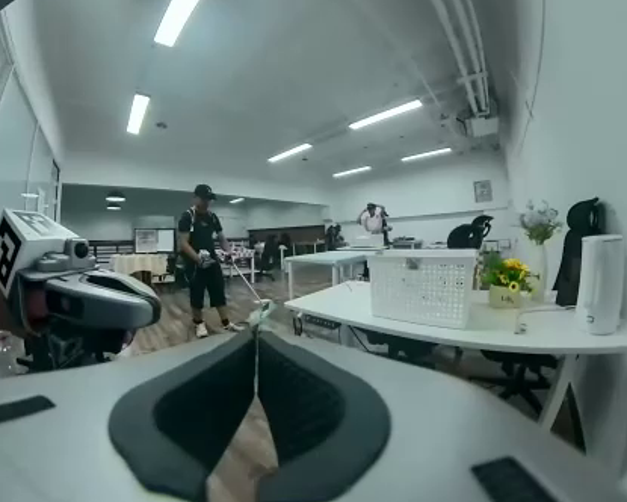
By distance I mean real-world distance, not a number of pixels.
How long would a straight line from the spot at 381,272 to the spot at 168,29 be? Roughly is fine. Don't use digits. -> Two hundred forty centimetres.
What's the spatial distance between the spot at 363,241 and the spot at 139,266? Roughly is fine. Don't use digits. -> Four hundred seventeen centimetres.
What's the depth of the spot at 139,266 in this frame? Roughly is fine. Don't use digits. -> Three hundred ten centimetres.
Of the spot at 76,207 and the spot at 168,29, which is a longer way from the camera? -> The spot at 76,207.
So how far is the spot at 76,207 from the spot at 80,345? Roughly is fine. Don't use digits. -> Six hundred twenty-six centimetres.
